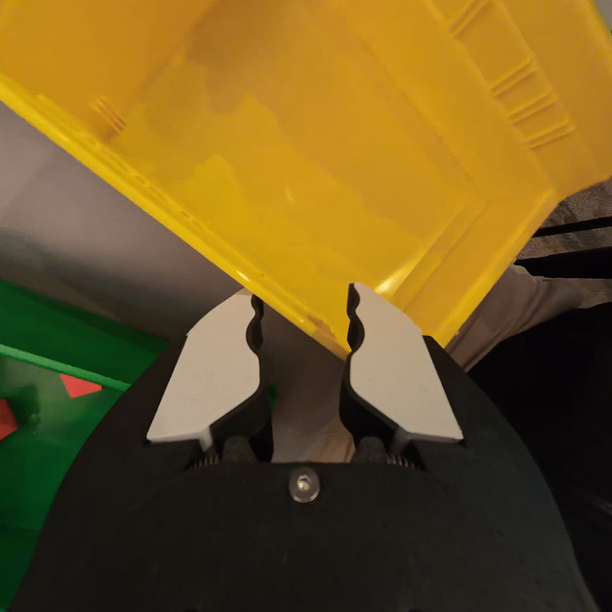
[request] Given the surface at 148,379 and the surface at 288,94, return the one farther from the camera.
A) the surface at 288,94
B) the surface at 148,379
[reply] A
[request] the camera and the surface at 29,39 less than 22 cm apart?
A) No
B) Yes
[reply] B
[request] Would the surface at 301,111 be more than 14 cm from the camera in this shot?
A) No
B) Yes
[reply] B
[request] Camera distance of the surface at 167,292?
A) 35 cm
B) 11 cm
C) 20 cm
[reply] C
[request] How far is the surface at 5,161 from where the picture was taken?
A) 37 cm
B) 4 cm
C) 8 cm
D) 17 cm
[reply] D
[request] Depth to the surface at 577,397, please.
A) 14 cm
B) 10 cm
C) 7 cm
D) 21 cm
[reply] D
